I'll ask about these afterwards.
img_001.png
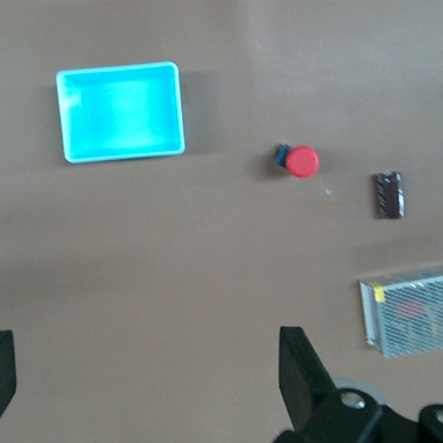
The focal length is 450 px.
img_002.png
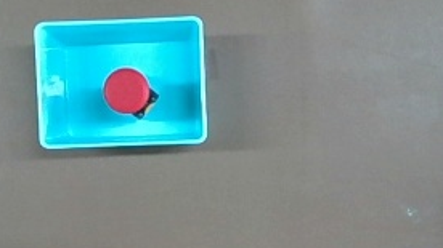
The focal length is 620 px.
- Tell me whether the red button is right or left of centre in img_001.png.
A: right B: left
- A: right
